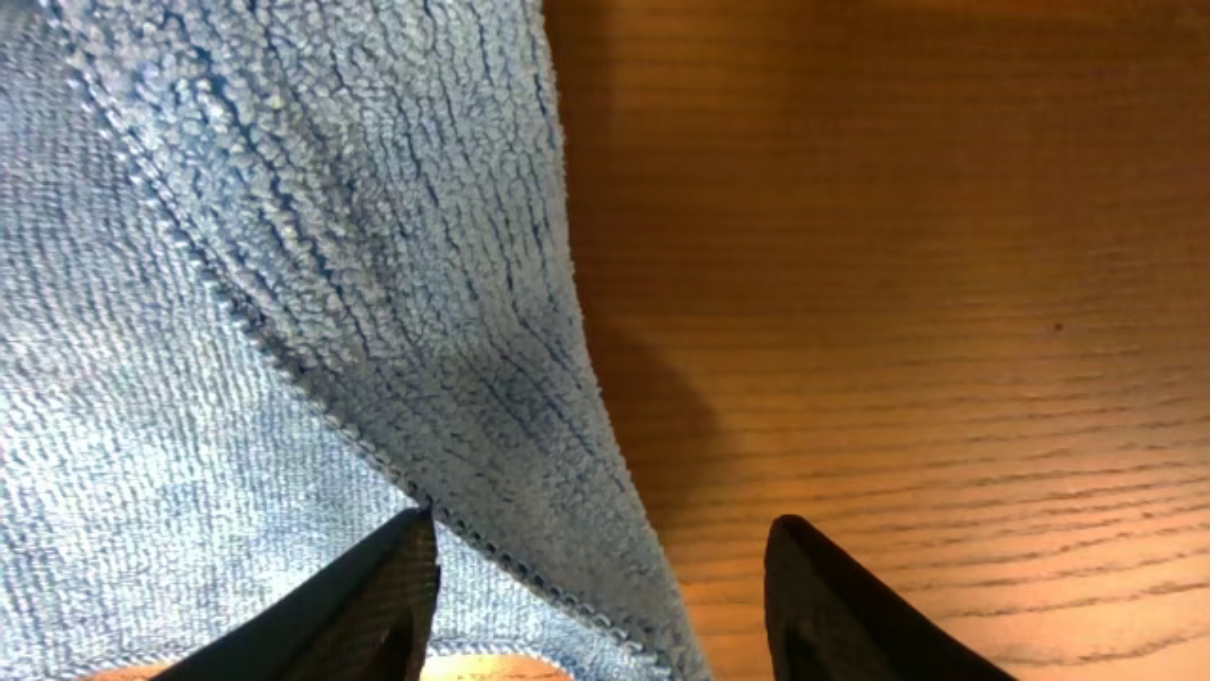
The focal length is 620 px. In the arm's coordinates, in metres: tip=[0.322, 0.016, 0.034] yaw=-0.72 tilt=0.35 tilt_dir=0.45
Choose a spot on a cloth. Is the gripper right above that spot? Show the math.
Cloth: pixel (292, 311)
Where the gripper would land: (574, 480)
Offset right in the picture ≈ -0.056 m
Offset up in the picture ≈ 0.037 m
Picture right, in the arm's axes = (cos(yaw), sin(yaw)) = (cos(-0.72), sin(-0.72)) = (0.752, -0.659)
Picture up, in the arm's axes = (-sin(yaw), cos(yaw)) = (0.659, 0.752)
Move = offset right * picture right + offset up * picture up = -0.056 * (0.752, -0.659) + 0.037 * (0.659, 0.752) = (-0.018, 0.065) m
Goal = tip + move = (0.322, 0.016) + (-0.018, 0.065) = (0.304, 0.081) m
Distance to move = sqrt((-0.018)^2 + 0.065^2) = 0.067 m
Lined up (within 0.02 m)? 0.067 >= 0.02, so no
